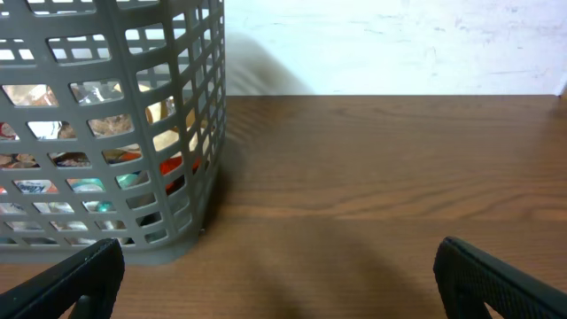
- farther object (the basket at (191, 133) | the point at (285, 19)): the point at (285, 19)
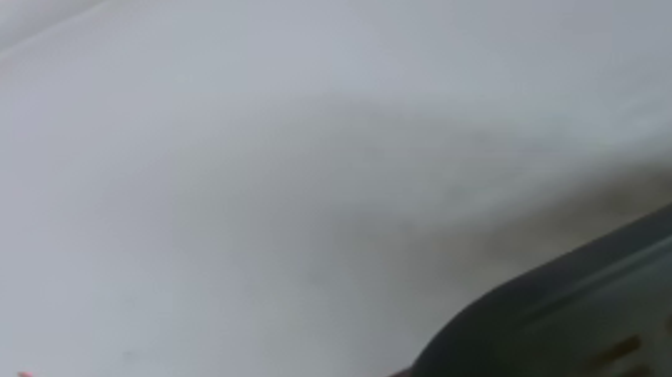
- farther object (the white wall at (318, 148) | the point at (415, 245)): the point at (415, 245)
